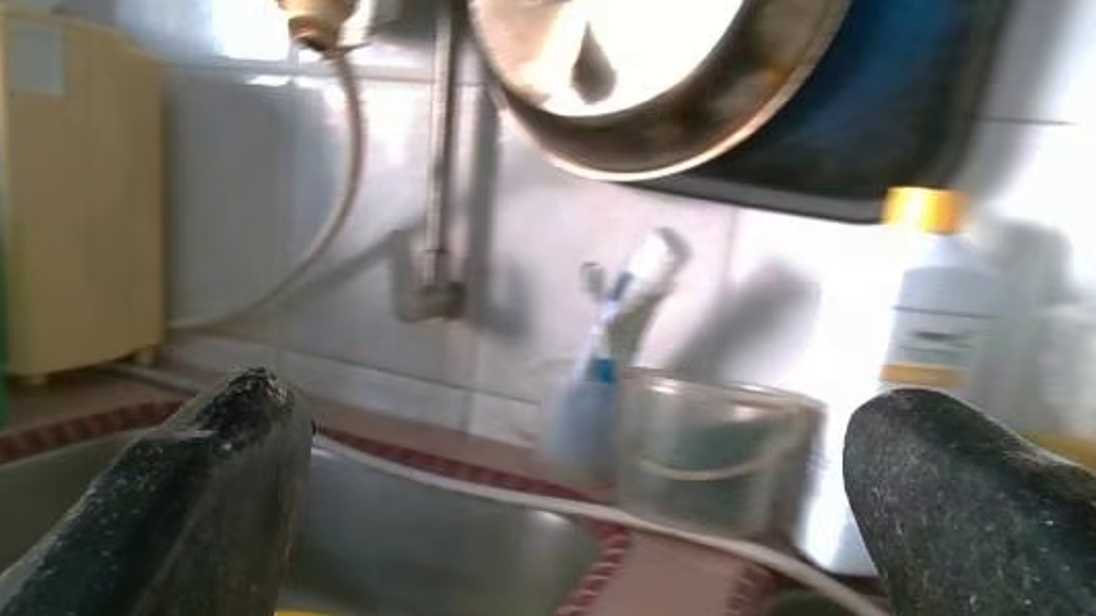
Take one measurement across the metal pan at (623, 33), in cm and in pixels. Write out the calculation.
Actual size ≈ 22.8 cm
Opposite edges: (476, 33), (833, 33)
Size in pixels = 833 - 476 = 357 px
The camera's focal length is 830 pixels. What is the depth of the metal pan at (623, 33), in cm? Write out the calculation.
Depth = focal length * actual size / size in pixels = 830 * 22.8 / 357 = 53.0 cm
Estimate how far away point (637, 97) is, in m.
0.500
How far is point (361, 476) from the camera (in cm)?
60.8
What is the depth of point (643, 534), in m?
0.512
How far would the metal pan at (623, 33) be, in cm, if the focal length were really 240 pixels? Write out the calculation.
Depth = focal length * actual size / size in pixels = 240 * 22.8 / 357 = 15.3 cm
